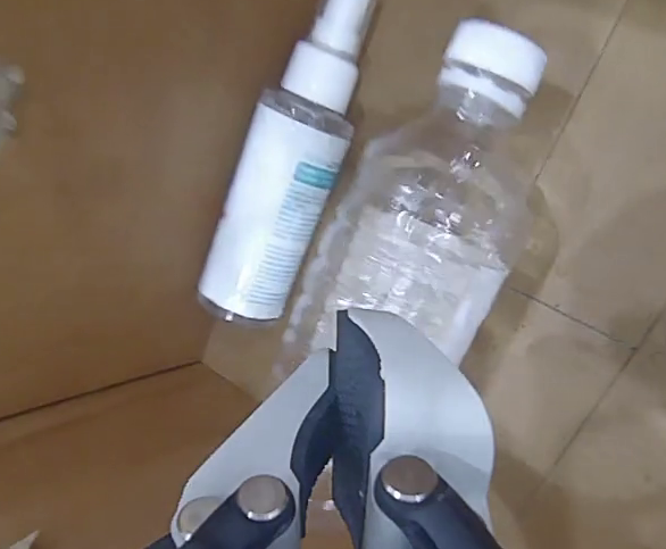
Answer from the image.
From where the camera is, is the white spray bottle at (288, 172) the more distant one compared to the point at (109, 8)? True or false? true
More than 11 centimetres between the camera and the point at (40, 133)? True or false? true
